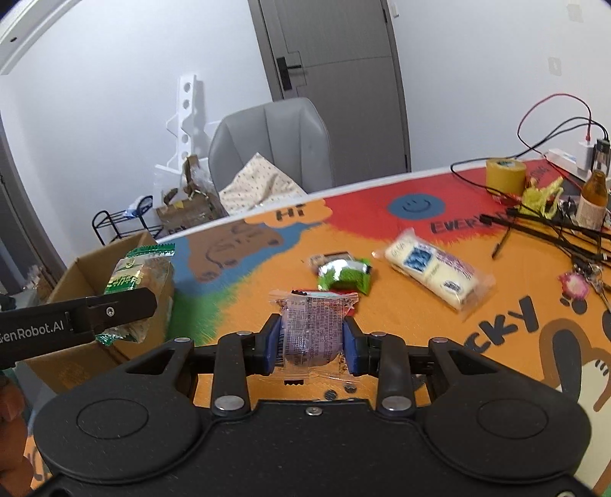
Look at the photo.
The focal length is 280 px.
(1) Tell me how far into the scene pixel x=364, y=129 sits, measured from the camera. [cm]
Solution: about 185.3 centimetres
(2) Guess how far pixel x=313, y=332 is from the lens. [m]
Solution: about 0.130 metres
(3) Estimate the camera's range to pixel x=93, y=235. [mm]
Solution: about 2080 millimetres
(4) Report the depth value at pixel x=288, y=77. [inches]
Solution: about 63.4 inches
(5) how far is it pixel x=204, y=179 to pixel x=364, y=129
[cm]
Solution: about 114.2 centimetres
